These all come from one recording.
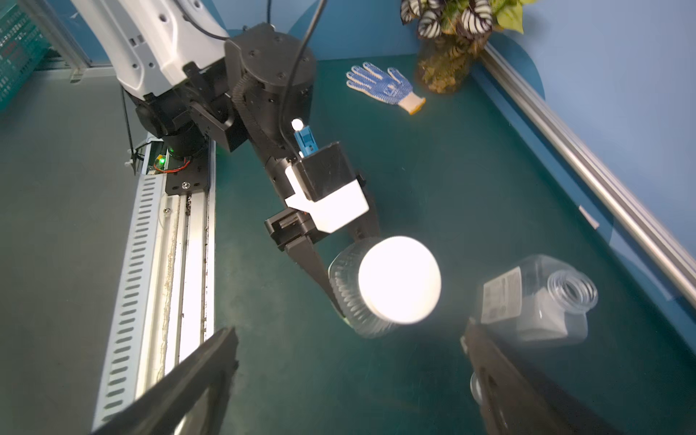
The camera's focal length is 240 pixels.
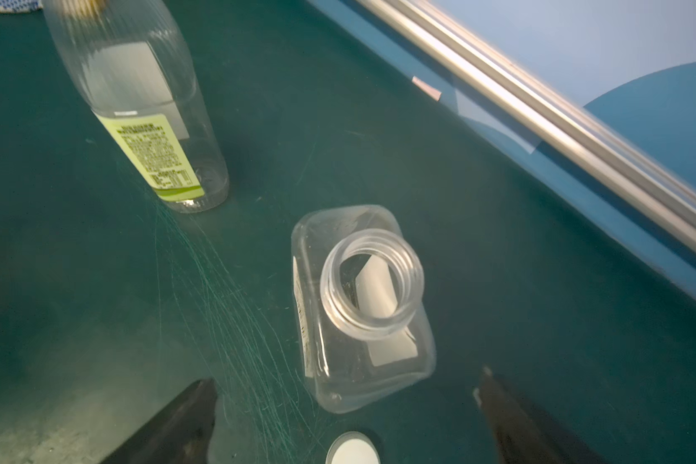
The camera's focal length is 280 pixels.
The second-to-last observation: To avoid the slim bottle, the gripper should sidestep left.
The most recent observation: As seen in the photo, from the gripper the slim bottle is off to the left.
